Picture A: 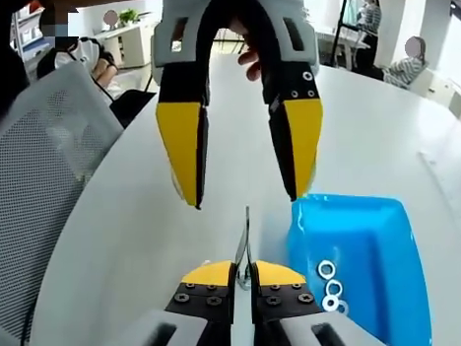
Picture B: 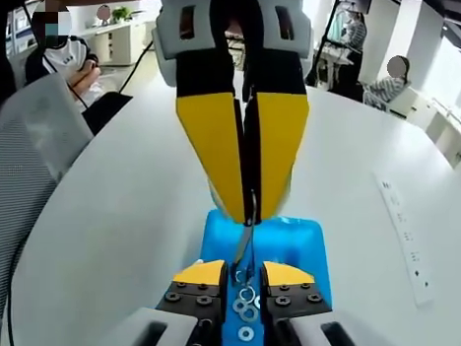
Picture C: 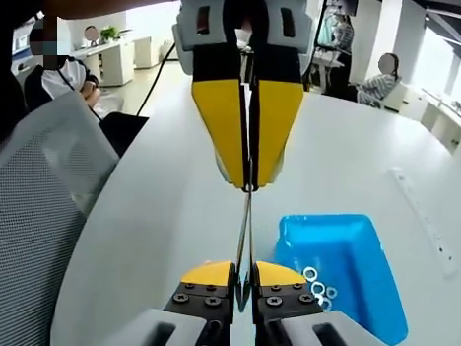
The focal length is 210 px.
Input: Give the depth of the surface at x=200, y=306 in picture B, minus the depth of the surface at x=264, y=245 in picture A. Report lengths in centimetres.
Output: -12.6 cm
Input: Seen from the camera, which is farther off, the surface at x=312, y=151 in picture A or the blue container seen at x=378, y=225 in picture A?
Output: the blue container seen at x=378, y=225 in picture A
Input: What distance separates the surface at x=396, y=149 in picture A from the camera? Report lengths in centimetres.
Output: 29.9 cm
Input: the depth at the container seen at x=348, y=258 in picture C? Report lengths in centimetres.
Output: 22.3 cm
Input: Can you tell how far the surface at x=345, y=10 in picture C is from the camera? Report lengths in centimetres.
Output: 114.0 cm
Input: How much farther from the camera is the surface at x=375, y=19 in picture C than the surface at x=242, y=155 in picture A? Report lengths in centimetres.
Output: 218.3 cm
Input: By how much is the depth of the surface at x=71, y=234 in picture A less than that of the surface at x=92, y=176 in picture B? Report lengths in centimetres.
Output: 9.1 cm
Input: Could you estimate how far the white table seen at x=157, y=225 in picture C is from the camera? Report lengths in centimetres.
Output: 25.6 cm
